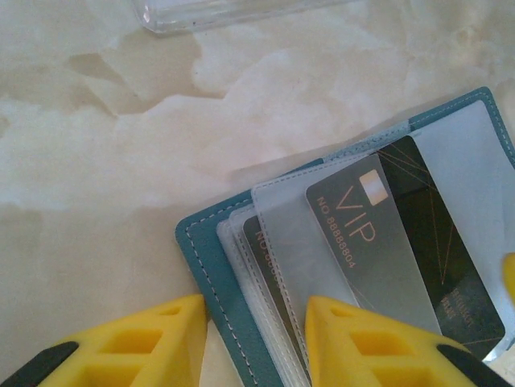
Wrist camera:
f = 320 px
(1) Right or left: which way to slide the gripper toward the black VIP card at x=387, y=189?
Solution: Right
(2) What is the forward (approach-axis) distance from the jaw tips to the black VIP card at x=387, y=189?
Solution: 0.034 meters
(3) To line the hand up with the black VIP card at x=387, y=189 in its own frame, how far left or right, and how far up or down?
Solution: Right: 0.047 meters, then up: 0.024 meters
